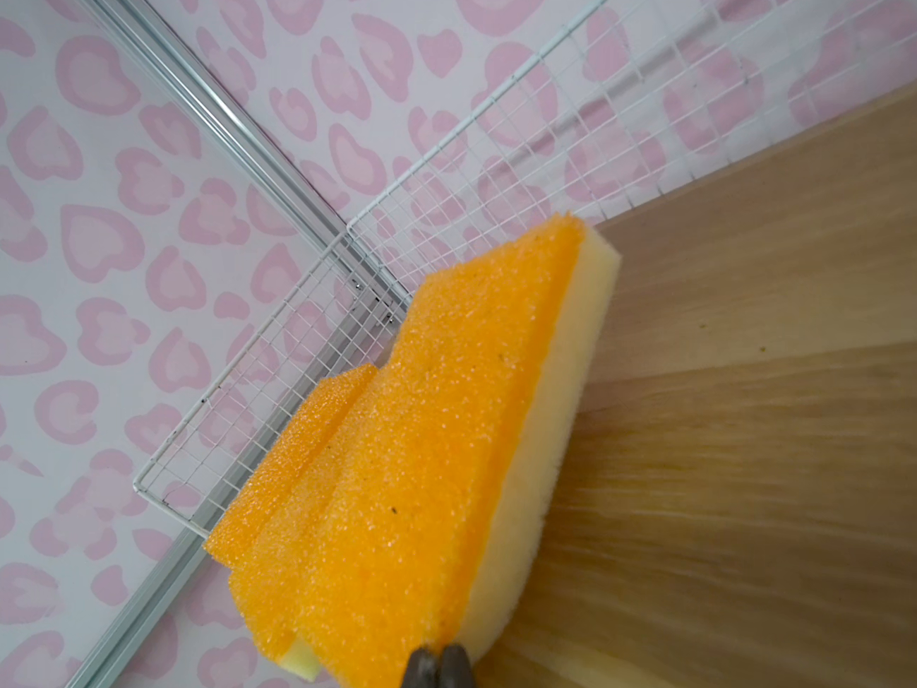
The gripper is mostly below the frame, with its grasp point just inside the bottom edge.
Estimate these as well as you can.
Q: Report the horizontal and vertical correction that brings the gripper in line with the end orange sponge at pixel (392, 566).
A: 0.008 meters to the left / 0.006 meters up.
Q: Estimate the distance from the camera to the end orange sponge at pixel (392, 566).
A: Approximately 0.111 meters.
